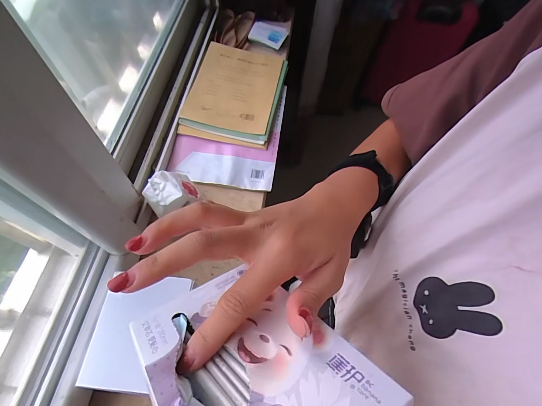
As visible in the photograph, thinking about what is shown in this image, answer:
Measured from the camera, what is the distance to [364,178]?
0.263 meters

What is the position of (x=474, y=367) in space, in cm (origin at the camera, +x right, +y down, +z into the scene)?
(12.0, 9.7, 17.1)

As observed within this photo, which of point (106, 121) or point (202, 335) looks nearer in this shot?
point (202, 335)

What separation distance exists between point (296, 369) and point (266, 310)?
4.3 cm

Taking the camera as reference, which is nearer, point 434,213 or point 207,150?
point 434,213

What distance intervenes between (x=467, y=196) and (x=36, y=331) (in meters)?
0.592

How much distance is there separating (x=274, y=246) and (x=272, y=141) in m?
0.458

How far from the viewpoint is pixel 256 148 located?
1.927 ft

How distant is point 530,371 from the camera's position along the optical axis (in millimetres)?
148

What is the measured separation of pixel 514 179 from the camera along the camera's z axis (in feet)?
0.547

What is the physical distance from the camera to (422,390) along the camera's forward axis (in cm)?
19.8

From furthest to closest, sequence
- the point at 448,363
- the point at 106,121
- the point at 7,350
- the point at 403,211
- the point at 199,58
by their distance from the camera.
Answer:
the point at 199,58, the point at 106,121, the point at 7,350, the point at 403,211, the point at 448,363

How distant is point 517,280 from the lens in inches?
6.32

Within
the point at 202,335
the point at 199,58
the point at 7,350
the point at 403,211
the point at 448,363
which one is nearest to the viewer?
the point at 202,335

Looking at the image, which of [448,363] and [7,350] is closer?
[448,363]

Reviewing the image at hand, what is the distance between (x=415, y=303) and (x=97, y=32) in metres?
0.835

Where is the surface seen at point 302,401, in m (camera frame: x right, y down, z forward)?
(0.014, 0.088, 0.129)

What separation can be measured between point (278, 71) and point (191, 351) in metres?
0.651

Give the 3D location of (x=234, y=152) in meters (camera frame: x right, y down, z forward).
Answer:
(-0.072, -0.101, 0.580)

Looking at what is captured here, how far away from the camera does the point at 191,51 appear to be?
2.201 feet

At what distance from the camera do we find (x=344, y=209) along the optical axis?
22.9cm

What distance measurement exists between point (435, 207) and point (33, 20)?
713mm

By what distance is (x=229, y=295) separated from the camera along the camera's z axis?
16.1 cm
